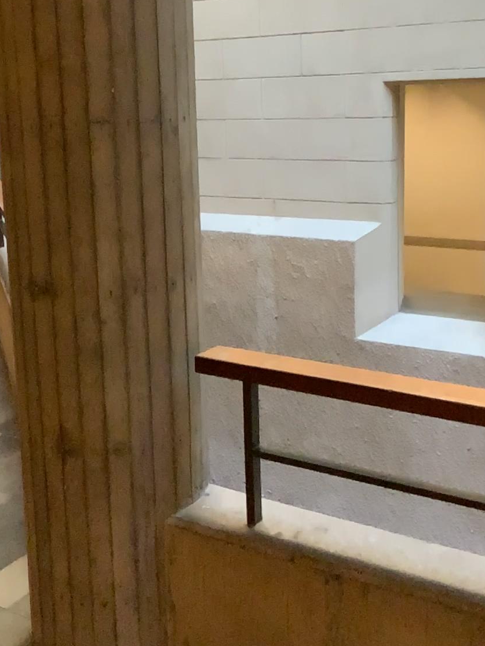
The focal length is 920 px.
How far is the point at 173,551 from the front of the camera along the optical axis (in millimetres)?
2563

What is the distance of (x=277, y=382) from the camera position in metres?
2.37

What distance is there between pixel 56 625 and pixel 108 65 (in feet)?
5.06

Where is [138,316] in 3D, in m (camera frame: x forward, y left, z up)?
(2.37, 0.27, 0.01)

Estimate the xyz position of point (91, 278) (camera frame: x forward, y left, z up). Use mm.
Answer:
(2315, 382, 112)

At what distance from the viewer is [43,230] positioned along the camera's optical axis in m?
2.29

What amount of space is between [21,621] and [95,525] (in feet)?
1.95

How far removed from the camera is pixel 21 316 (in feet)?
7.72

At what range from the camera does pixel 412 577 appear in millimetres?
2227

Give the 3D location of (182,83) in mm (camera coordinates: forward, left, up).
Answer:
(2338, 154, 620)

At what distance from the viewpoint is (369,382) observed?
2.24 metres

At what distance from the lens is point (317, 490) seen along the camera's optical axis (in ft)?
8.36

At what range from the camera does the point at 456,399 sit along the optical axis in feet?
7.15

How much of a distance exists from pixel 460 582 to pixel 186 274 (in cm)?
98

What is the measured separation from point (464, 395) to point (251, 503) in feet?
2.14

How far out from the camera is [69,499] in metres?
2.50
